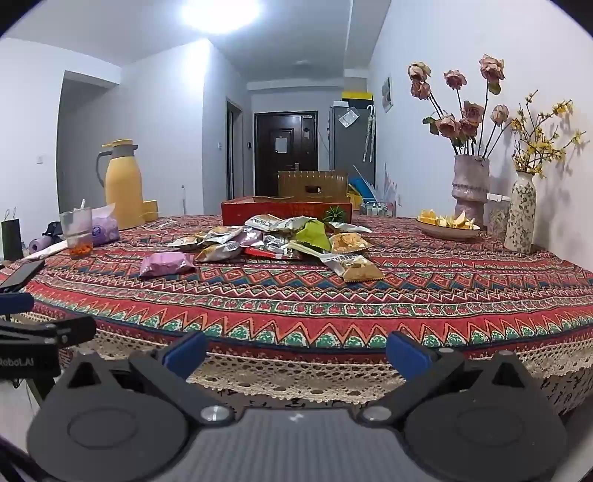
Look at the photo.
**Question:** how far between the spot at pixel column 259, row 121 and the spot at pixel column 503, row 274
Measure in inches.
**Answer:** 205.4 in.

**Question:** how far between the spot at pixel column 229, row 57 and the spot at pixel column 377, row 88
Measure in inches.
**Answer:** 87.6 in.

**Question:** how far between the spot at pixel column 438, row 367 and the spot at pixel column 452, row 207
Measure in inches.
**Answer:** 51.7 in.

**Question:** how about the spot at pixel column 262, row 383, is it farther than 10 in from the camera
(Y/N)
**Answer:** N.

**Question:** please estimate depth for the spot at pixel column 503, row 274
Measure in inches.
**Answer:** 14.4 in.

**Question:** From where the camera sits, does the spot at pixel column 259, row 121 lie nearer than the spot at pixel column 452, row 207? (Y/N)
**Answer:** N.

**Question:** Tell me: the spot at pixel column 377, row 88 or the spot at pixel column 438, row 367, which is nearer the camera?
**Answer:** The spot at pixel column 438, row 367.

